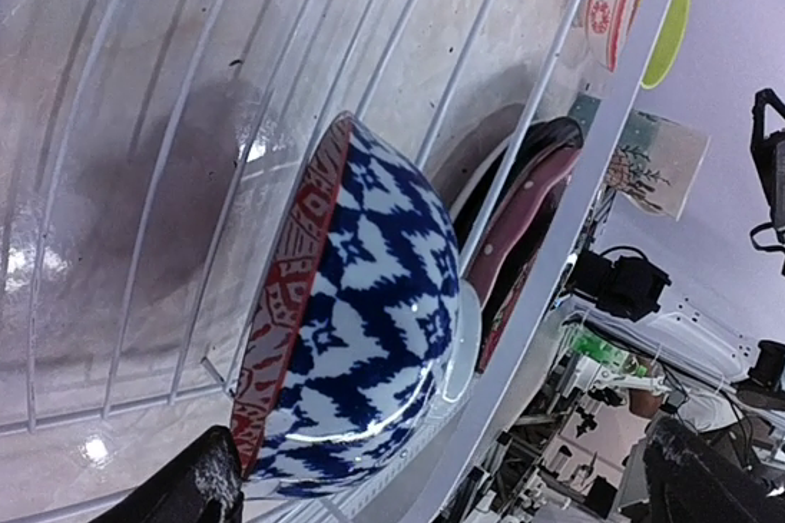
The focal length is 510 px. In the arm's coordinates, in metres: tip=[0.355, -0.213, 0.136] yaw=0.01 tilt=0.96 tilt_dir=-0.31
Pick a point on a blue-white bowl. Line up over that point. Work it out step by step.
Blue-white bowl: at (345, 360)
Where the gripper would land: (384, 416)
Offset right in the image ≈ 0.001 m
Offset up in the image ≈ 0.013 m
Image right, in the arm's axes = (cos(yaw), sin(yaw)) = (cos(0.01), sin(0.01)) = (1.000, 0.010)
Image up, in the arm's axes = (-sin(yaw), cos(yaw)) = (-0.010, 1.000)
Move = offset right · image right + offset up · image up = 0.001 · (1.000, 0.010) + 0.013 · (-0.010, 1.000) = (0.001, 0.013) m
New position = tip + move = (0.355, -0.213) + (0.001, 0.013) = (0.356, -0.200) m
Length of the move = √(0.001² + 0.013²) = 0.013 m
Lined up to begin with (within 0.02 m)? 0.013 < 0.02, so yes
